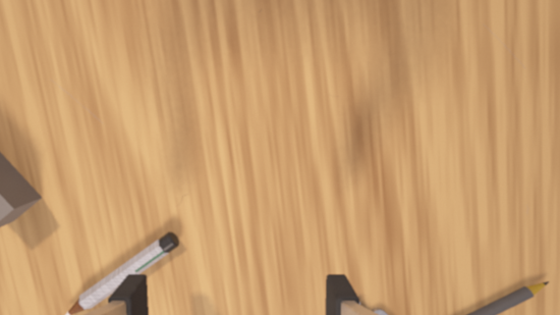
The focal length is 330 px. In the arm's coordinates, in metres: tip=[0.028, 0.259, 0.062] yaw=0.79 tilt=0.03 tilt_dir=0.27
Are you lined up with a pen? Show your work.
Pen: pixel (481, 314)
Where the gripper would land: (239, 255)
Offset right in the picture ≈ 0.158 m
Offset up in the picture ≈ -0.040 m
Picture right, in the arm's axes = (cos(yaw), sin(yaw)) = (cos(0.79), sin(0.79)) = (0.704, 0.710)
Picture up, in the arm's axes = (-sin(yaw), cos(yaw)) = (-0.710, 0.704)
Move = offset right × picture right + offset up × picture up = 0.158 × (0.704, 0.710) + (-0.040) × (-0.710, 0.704) = (0.140, 0.084) m
Goal = tip + move = (0.028, 0.259) + (0.140, 0.084) = (0.168, 0.343) m
Distance to move = √(0.140² + 0.084²) = 0.163 m
Lined up (within 0.02 m)? 0.163 ≥ 0.02, so no
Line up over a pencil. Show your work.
Pencil: pixel (123, 270)
Where the gripper would land: (239, 255)
Offset right in the picture ≈ -0.071 m
Offset up in the picture ≈ -0.005 m
Picture right, in the arm's axes = (cos(yaw), sin(yaw)) = (cos(0.79), sin(0.79)) = (0.704, 0.710)
Picture up, in the arm's axes = (-sin(yaw), cos(yaw)) = (-0.710, 0.704)
Move = offset right × picture right + offset up × picture up = -0.071 × (0.704, 0.710) + (-0.005) × (-0.710, 0.704) = (-0.046, -0.054) m
Goal = tip + move = (0.028, 0.259) + (-0.046, -0.054) = (-0.018, 0.205) m
Distance to move = √((-0.046)² + (-0.054)²) = 0.071 m
Already lined up (within 0.02 m)? 0.071 ≥ 0.02, so no
